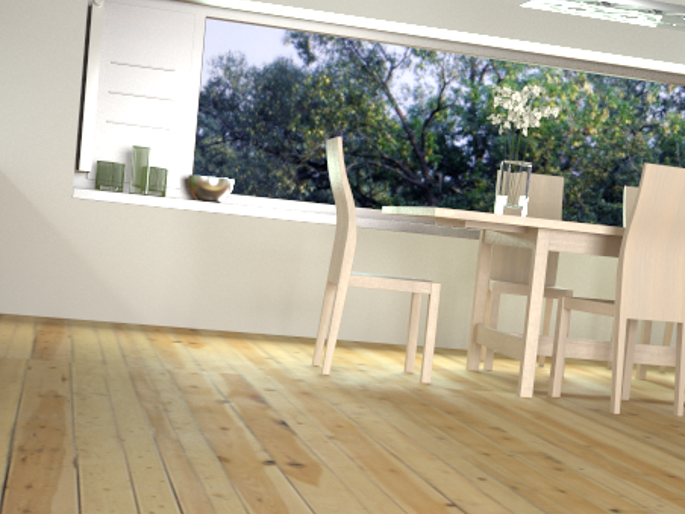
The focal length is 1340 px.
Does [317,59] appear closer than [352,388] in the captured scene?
No

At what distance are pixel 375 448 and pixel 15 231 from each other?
3748 millimetres

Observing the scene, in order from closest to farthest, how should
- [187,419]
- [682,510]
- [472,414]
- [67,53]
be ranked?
[682,510] → [187,419] → [472,414] → [67,53]

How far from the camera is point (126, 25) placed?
7625 millimetres

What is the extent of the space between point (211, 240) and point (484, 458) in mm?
3675

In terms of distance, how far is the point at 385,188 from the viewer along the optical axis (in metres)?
8.02

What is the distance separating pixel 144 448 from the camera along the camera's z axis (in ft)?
12.0

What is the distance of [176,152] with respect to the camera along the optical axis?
7708mm

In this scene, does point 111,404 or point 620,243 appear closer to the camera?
point 111,404

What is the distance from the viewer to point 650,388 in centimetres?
649

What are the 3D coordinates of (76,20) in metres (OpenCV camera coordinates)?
(-1.38, -1.22, 7.21)

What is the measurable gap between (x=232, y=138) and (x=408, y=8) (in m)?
1.25

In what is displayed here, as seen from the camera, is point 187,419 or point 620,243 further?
point 620,243

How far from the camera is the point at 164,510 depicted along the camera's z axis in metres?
2.92

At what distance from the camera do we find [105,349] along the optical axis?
5.96m

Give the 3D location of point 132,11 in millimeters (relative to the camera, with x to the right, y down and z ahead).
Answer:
(-1150, -1348, 7629)

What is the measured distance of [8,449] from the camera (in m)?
3.46

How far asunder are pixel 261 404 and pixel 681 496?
162cm

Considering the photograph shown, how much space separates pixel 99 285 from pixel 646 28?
3456 millimetres

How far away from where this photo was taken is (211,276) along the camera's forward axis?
292 inches

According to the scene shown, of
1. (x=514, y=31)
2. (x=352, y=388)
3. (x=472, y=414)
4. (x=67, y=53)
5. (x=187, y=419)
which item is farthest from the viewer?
(x=514, y=31)

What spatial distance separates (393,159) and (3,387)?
12.8 feet

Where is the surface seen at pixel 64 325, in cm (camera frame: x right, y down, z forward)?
(-140, 35, 688)
